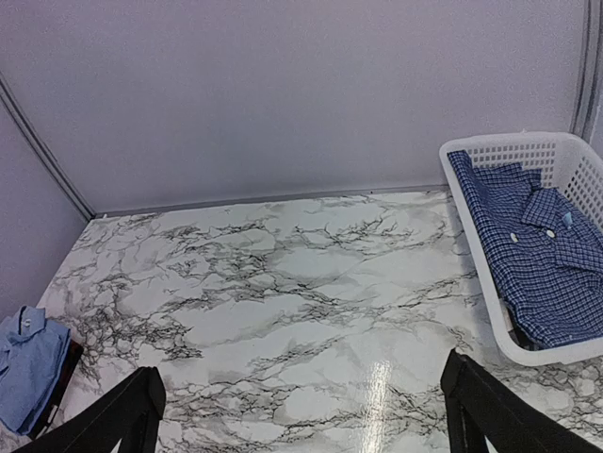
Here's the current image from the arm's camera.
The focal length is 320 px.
The actual distance between the surface at (536, 85) and the surface at (516, 368) is close to 40 centimeters.
From where the picture was taken, the surface at (536, 85) is about 37 centimeters away.
Ranking the surface at (82, 336) and the surface at (498, 332) by depth, the farther comes out as the surface at (82, 336).
Of the surface at (421, 114) and the surface at (516, 368), the one sitting further away is the surface at (421, 114).
From the camera's viewpoint, the farther of the surface at (350, 304) and the surface at (231, 172) is the surface at (231, 172).
